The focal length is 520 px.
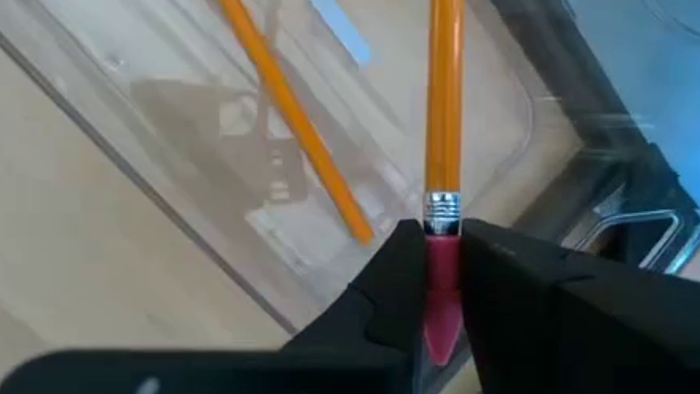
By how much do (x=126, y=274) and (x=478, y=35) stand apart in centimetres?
18.5

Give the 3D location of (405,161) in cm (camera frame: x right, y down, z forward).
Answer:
(2.6, -1.7, 23.6)

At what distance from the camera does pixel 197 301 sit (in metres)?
0.215

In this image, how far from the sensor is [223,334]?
0.722 ft

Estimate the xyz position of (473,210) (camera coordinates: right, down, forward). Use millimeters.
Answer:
(61, 6, 250)

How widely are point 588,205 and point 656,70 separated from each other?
0.266ft

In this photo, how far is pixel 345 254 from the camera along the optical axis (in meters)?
0.233

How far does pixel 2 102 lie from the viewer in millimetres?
185

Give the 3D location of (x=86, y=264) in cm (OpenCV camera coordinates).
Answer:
(-9.8, 2.5, 20.0)

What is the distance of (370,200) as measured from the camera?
232mm

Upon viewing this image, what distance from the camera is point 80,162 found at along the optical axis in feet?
0.641

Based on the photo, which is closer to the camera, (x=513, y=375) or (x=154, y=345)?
(x=513, y=375)

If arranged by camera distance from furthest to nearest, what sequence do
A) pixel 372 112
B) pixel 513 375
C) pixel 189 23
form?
pixel 372 112, pixel 189 23, pixel 513 375

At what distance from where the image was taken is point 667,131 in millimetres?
265

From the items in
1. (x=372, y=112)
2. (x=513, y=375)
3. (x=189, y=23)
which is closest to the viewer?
(x=513, y=375)

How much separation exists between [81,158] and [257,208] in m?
0.068

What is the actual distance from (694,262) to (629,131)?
9.2cm

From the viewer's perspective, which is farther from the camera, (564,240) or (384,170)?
(564,240)

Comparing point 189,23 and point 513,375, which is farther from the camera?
point 189,23

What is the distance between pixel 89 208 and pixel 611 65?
9.57 inches

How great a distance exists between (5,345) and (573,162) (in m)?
0.262

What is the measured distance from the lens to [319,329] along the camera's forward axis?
66 mm

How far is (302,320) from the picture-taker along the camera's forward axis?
23.1cm
